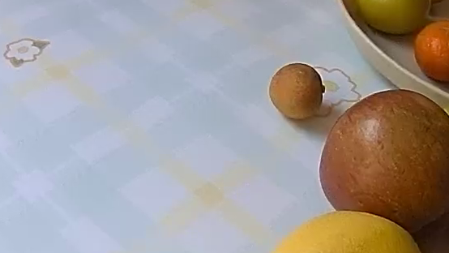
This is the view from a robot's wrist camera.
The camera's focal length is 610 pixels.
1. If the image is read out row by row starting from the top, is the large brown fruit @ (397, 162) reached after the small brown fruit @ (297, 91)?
Yes.
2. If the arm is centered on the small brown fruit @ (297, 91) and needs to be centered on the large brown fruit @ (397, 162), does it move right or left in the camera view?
Right.
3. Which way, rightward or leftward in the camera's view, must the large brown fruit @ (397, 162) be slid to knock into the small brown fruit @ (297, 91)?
Leftward.
